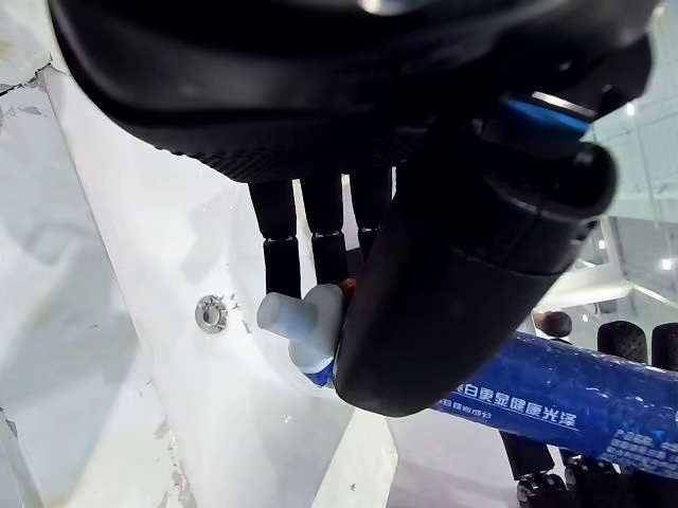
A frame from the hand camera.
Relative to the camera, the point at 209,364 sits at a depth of 0.415 meters.
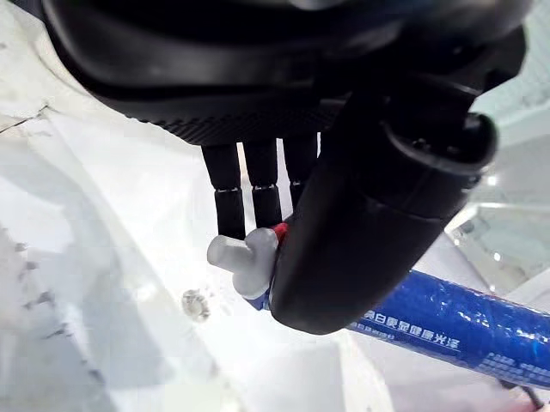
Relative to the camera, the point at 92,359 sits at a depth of 0.148 meters.
